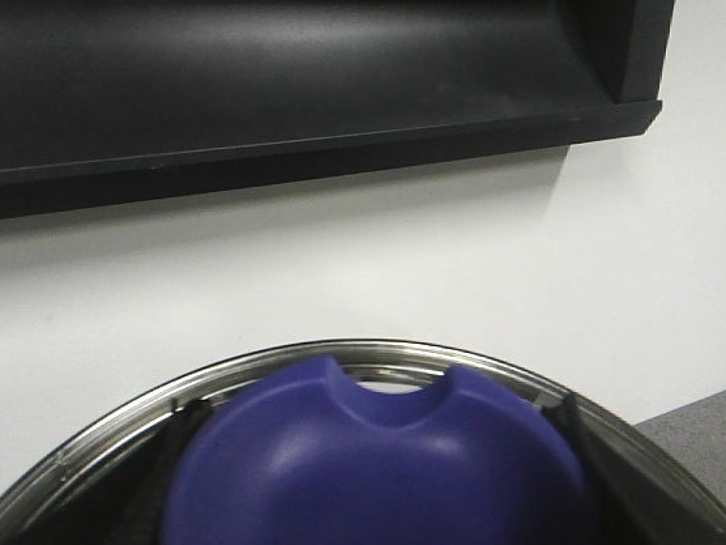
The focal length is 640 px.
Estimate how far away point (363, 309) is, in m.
0.439
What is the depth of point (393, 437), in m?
0.091
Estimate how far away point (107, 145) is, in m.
0.277
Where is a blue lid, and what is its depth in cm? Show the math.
Position in the image: (325, 490)
Edge pixels: (173, 481), (586, 481)
Apparent size = 586 - 173 = 413 px
Actual size: about 5.2 cm
Distance from the camera = focal length * actual size / apparent size = 640 * 5.2 / 413 = 8.1 cm
